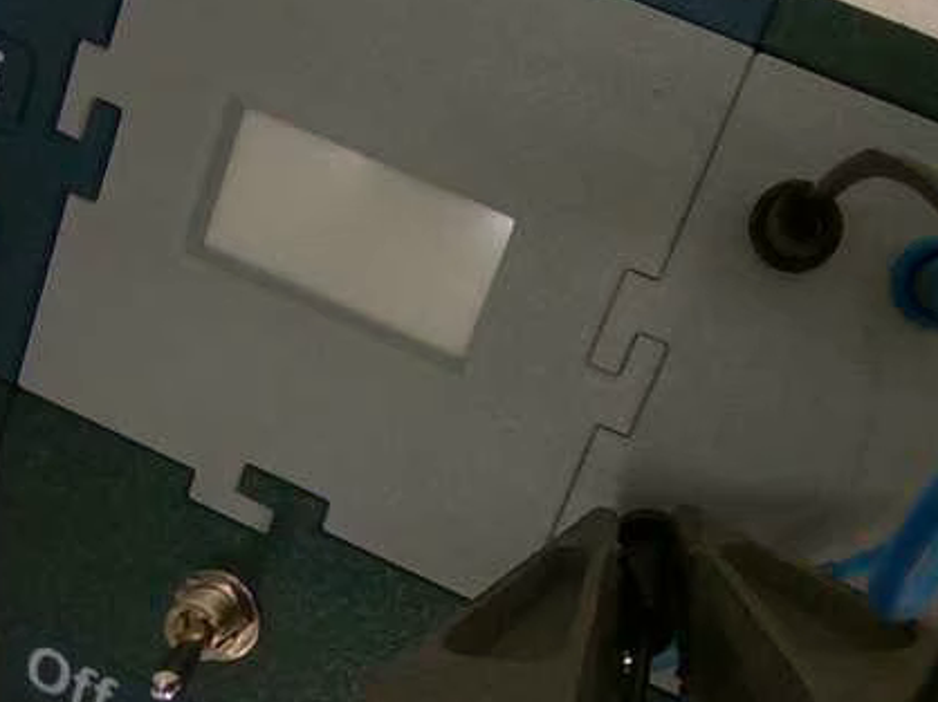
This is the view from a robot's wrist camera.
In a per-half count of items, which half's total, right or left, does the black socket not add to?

left

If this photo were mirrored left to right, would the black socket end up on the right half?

no

